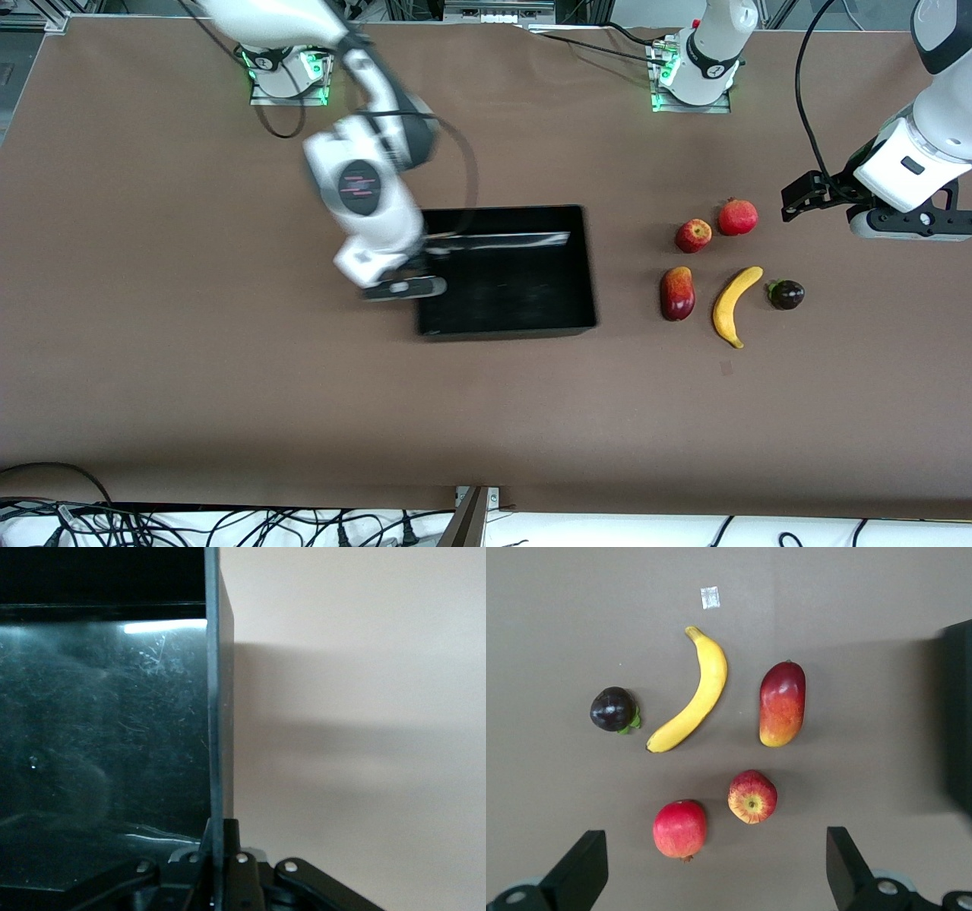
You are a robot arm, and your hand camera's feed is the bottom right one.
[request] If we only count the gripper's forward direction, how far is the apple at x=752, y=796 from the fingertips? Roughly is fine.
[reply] It's 34 centimeters.
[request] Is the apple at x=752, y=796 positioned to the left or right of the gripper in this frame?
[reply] That's right.
